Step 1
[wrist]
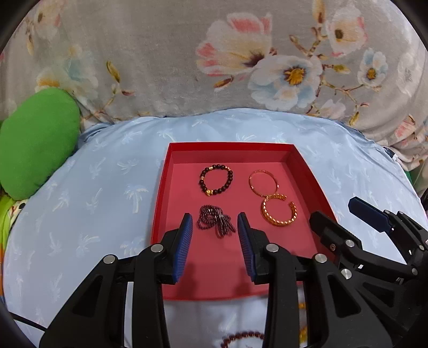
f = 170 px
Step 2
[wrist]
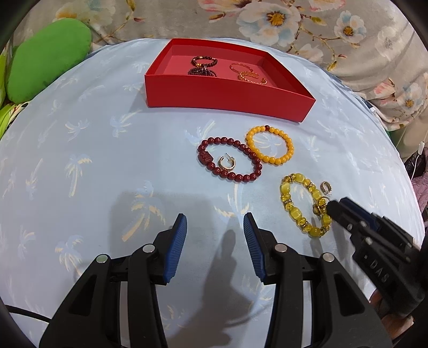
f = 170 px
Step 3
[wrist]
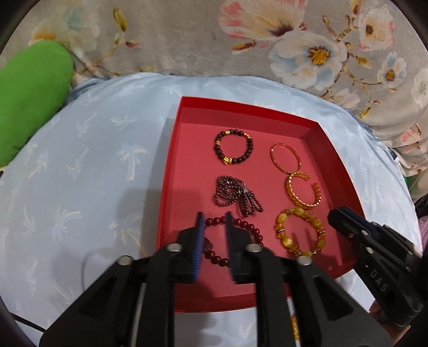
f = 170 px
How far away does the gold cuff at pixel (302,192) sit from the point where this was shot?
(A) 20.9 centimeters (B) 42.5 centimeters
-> (A) 20.9 centimeters
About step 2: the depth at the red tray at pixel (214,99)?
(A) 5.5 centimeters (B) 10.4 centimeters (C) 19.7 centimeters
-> (C) 19.7 centimeters
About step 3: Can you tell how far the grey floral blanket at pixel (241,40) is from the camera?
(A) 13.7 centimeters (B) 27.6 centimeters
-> (B) 27.6 centimeters
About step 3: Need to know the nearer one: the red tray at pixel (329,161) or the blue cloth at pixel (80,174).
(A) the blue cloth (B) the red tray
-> (A) the blue cloth
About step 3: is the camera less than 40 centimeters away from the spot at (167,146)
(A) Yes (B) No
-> (A) Yes
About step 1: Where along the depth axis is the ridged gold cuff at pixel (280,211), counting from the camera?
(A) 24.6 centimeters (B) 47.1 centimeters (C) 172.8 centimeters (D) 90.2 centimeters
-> (A) 24.6 centimeters
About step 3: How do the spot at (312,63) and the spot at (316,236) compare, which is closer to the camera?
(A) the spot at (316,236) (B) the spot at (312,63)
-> (A) the spot at (316,236)
